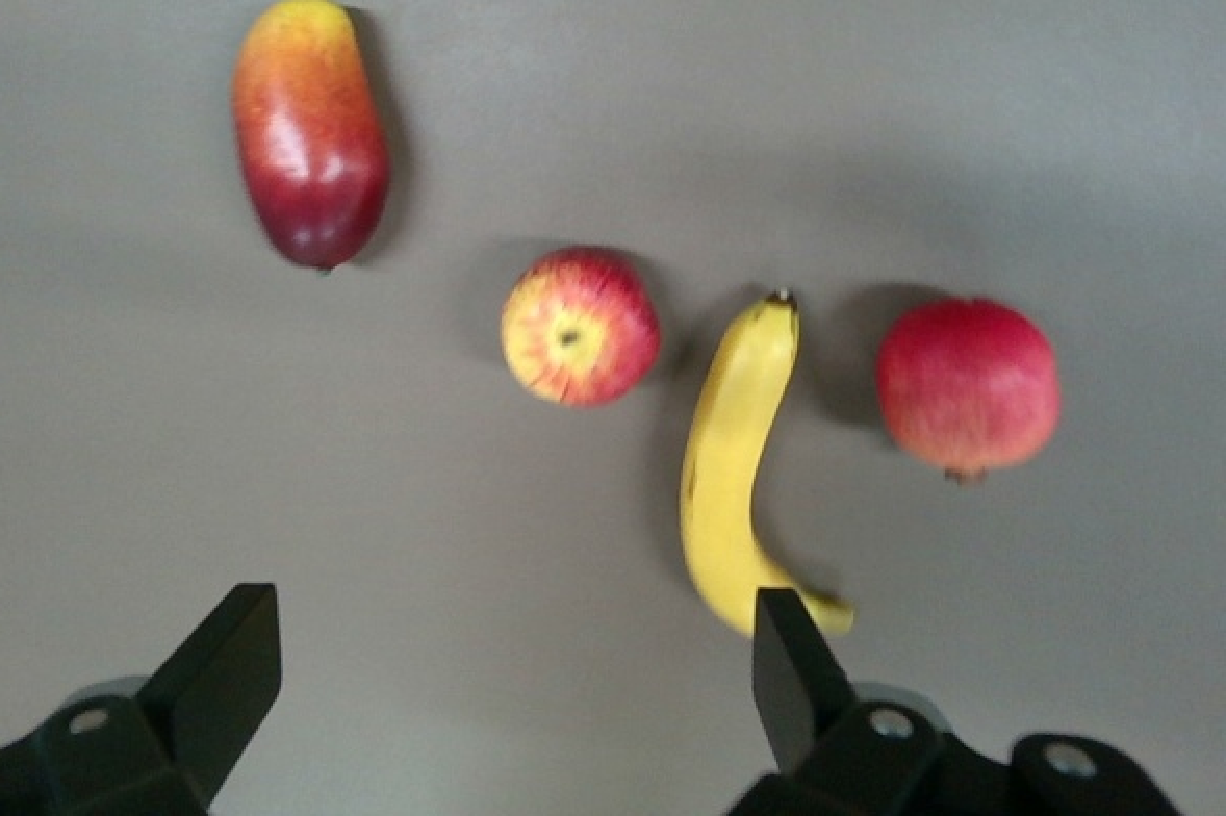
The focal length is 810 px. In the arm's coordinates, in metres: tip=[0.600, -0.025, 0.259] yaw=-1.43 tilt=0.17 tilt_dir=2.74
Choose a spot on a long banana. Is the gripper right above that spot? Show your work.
Long banana: pixel (752, 367)
Spot straight below the gripper: (582, 363)
Gap right in the image: about 0.078 m
Gap up in the image: about -0.009 m
Image right, in the arm's axes = (cos(yaw), sin(yaw)) = (cos(-1.43), sin(-1.43)) = (0.140, -0.990)
Image up, in the arm's axes = (-sin(yaw), cos(yaw)) = (0.990, 0.140)
Move = gap right * image right + gap up * image up = 0.078 * (0.140, -0.990) + (-0.009) * (0.990, 0.140) = (0.002, -0.078) m
Target = tip + move = (0.600, -0.025) + (0.002, -0.078) = (0.602, -0.103) m
Distance to move = sqrt(0.002^2 + (-0.078)^2) = 0.078 m
Lined up (within 0.02 m)? 0.078 >= 0.02, so no
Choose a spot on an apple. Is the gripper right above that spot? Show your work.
Apple: pixel (581, 332)
Spot straight below the gripper: (582, 363)
Gap right in the image: about 0.000 m
Gap up in the image: about 0.015 m
Image right, in the arm's axes = (cos(yaw), sin(yaw)) = (cos(-1.43), sin(-1.43)) = (0.140, -0.990)
Image up, in the arm's axes = (-sin(yaw), cos(yaw)) = (0.990, 0.140)
Move = gap right * image right + gap up * image up = 0.000 * (0.140, -0.990) + 0.015 * (0.990, 0.140) = (0.015, 0.002) m
Target = tip + move = (0.600, -0.025) + (0.015, 0.002) = (0.615, -0.023) m
Distance to move = sqrt(0.015^2 + 0.002^2) = 0.015 m
Lined up (within 0.02 m)? 0.015 < 0.02, so yes
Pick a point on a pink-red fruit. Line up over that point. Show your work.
Pink-red fruit: pixel (964, 369)
Spot straight below the gripper: (582, 363)
Gap right in the image: about 0.161 m
Gap up in the image: about 0.000 m
Image right, in the arm's axes = (cos(yaw), sin(yaw)) = (cos(-1.43), sin(-1.43)) = (0.140, -0.990)
Image up, in the arm's axes = (-sin(yaw), cos(yaw)) = (0.990, 0.140)
Move = gap right * image right + gap up * image up = 0.161 * (0.140, -0.990) + 0.000 * (0.990, 0.140) = (0.023, -0.159) m
Target = tip + move = (0.600, -0.025) + (0.023, -0.159) = (0.623, -0.184) m
Distance to move = sqrt(0.023^2 + (-0.159)^2) = 0.161 m
Lined up before the move (within 0.02 m)? 0.161 >= 0.02, so no
